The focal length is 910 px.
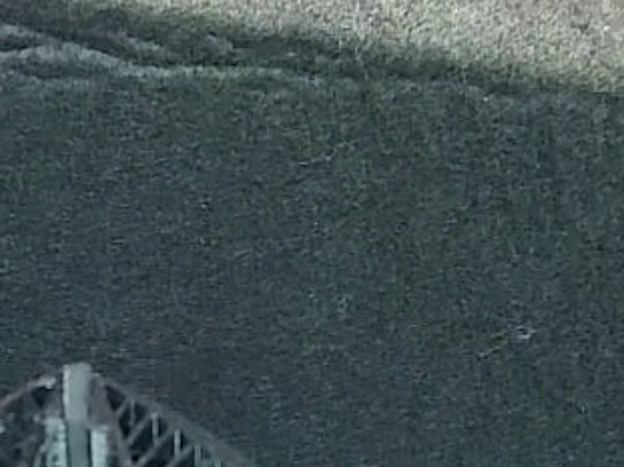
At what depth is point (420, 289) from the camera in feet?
0.829

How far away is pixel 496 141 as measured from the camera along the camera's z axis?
24.2 centimetres

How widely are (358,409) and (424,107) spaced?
0.284 ft

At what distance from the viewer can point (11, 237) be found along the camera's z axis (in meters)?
0.226

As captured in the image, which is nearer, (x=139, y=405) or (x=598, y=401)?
(x=139, y=405)

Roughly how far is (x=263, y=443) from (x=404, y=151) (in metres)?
0.091

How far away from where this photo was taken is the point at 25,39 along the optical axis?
0.211 metres

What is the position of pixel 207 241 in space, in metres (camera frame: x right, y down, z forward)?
(-0.027, 0.002, 0.236)

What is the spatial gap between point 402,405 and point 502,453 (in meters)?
0.034

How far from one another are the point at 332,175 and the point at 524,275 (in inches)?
2.37

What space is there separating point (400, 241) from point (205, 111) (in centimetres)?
6.3

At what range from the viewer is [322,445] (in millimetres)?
264

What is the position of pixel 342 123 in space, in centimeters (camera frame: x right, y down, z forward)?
(0.7, -2.7, 23.3)

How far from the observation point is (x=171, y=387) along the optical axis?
24.9 cm

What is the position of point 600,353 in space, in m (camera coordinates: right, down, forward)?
(0.078, 0.033, 0.264)

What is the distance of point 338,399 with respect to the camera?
0.260 metres

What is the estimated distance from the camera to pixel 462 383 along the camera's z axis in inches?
10.41

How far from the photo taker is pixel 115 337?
24.1 centimetres

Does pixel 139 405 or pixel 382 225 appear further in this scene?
pixel 382 225

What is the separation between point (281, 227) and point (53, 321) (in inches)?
2.59
